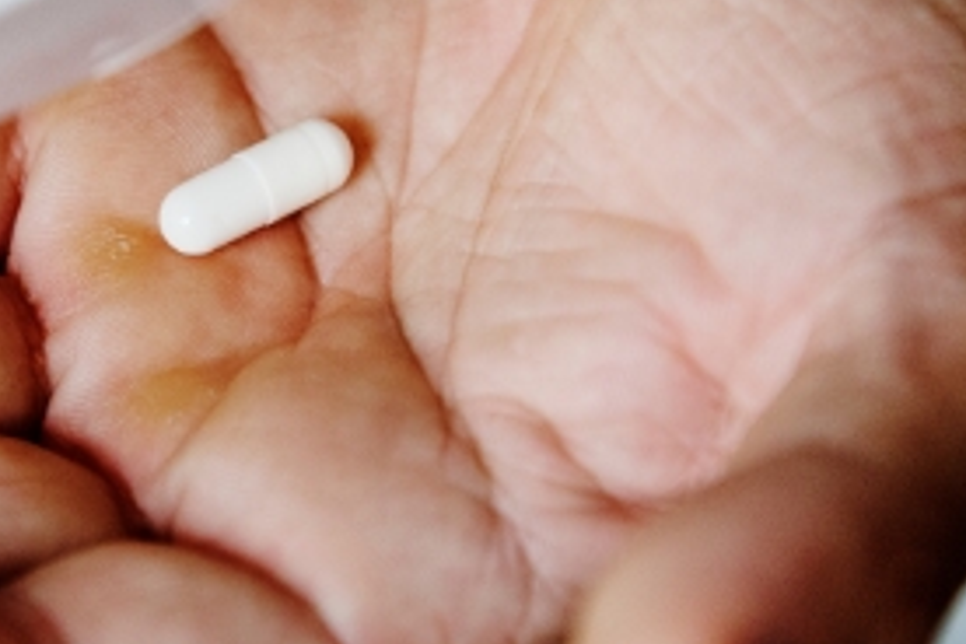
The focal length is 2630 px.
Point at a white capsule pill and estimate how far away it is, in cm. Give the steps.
Position in the image: (257, 187)
Opposite edges: (166, 232), (348, 141)
Size in pixels = sqrt((348 - 166)**2 + (232 - 141)**2) = 203 px
Real size ~ 1.9 cm
Distance = focal length * real size / size in pixels = 2630 * 1.9 / 203 = 24.6 cm
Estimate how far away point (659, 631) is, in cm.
16.7
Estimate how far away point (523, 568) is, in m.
0.208
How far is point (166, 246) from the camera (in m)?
0.247
